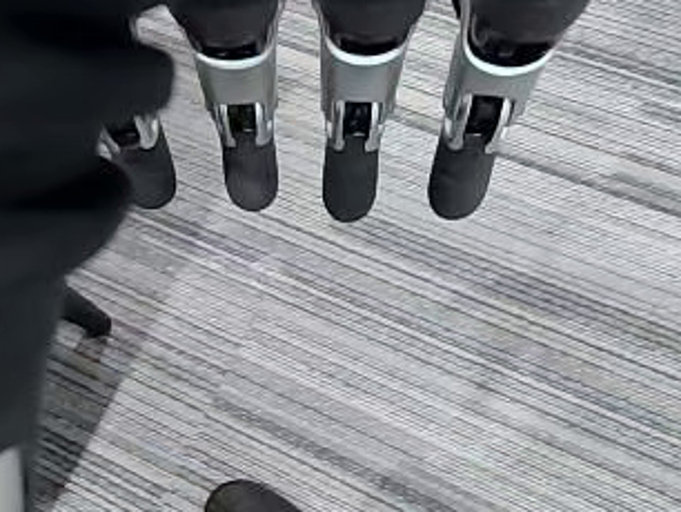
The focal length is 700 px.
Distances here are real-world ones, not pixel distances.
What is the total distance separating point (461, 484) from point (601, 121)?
0.356m

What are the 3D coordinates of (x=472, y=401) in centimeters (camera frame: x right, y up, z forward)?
(11.3, -12.4, 59.2)

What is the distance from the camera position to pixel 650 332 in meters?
0.608

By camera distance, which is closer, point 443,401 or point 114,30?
point 114,30

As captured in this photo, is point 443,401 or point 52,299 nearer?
point 52,299

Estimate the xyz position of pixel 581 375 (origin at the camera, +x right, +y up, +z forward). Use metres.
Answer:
(0.203, -0.101, 0.597)

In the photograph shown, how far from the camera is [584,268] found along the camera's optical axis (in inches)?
24.94

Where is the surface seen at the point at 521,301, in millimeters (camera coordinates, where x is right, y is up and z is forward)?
(157, -41, 624)

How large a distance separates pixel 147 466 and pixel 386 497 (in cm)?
20.6

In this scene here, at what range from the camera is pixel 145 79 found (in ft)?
0.228

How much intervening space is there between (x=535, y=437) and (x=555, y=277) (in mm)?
143

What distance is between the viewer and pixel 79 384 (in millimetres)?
613

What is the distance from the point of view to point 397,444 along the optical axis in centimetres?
58.0

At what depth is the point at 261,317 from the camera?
2.058 ft

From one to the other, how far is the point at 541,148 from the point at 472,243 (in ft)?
0.368

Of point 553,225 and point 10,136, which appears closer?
point 10,136

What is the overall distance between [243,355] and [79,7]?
569 mm

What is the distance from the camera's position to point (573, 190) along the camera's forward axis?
2.171 ft

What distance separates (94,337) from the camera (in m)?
0.629

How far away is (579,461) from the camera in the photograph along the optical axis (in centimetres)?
56.9
